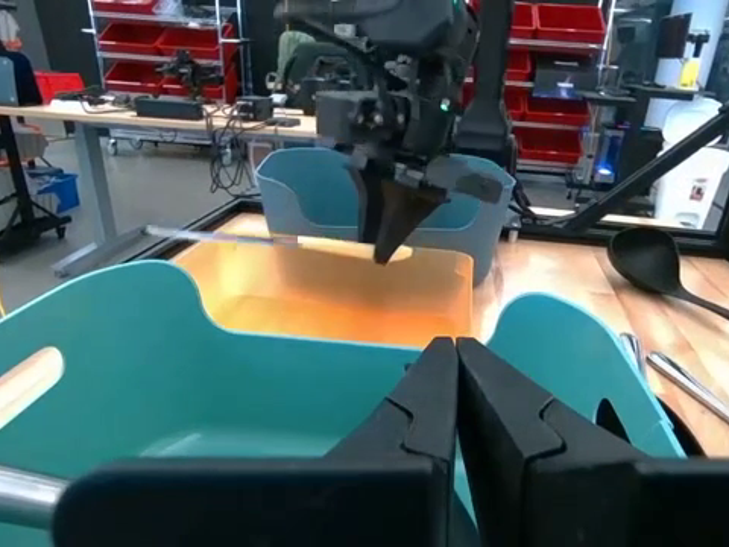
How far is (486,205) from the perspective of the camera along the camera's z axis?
497 millimetres

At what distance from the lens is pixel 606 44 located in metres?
3.601

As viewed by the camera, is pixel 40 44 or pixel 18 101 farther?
pixel 40 44

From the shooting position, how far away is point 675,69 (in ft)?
11.314

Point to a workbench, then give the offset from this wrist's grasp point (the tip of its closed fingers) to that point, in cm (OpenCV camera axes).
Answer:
(116, 116), offset (-109.8, -70.8, 215.0)

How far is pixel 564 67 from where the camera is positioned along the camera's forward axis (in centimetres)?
373.5

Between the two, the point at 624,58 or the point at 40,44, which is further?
the point at 40,44

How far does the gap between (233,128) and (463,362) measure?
88.20 inches

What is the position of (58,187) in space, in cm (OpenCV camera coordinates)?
(-187.2, -52.8, 320.7)

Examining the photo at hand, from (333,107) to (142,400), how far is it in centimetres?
23.1

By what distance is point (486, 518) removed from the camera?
77 mm

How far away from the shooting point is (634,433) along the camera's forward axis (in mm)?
185

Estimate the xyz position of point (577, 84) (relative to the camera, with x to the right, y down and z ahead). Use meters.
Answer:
(1.686, -1.492, 3.731)

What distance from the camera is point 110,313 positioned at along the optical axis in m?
0.280

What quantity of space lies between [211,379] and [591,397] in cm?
22.6

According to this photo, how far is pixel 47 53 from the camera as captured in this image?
14.975 feet

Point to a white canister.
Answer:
(688, 173)

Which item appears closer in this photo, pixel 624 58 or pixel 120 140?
pixel 624 58

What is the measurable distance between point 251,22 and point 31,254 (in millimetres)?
2749
